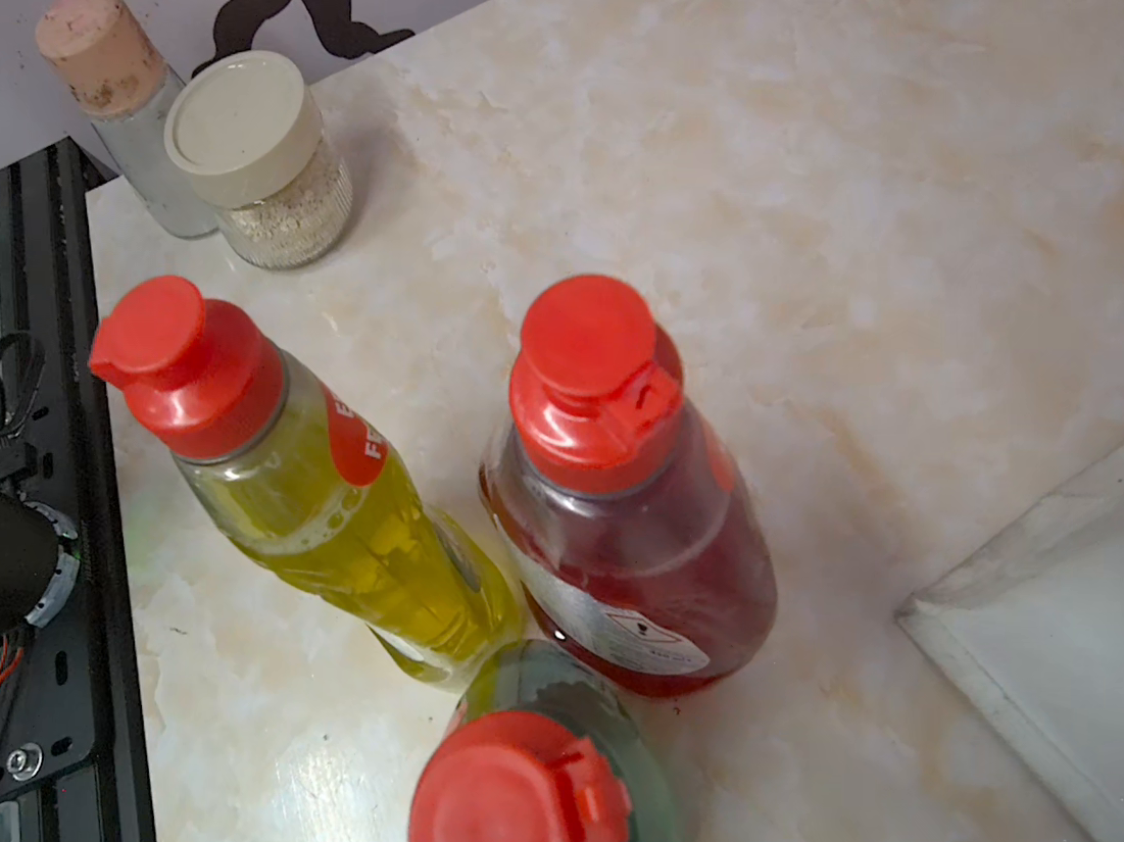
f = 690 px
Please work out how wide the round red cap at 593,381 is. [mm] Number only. 28
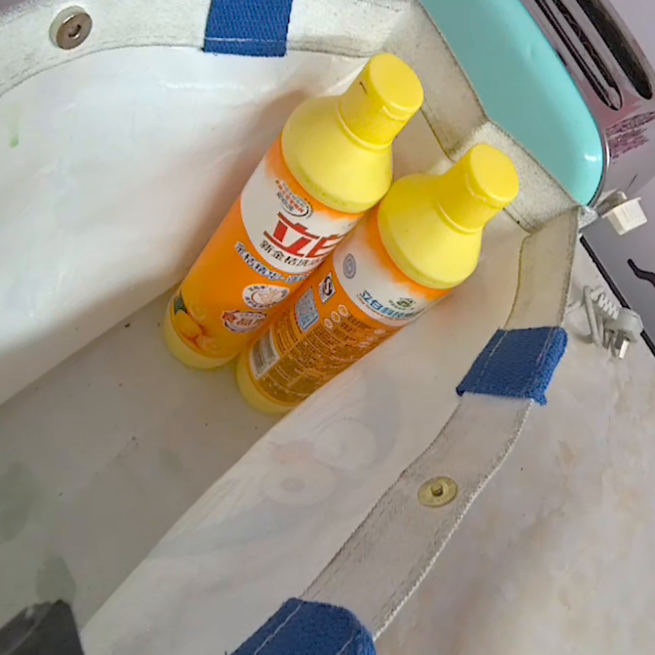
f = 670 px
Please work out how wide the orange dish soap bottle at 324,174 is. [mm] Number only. 51
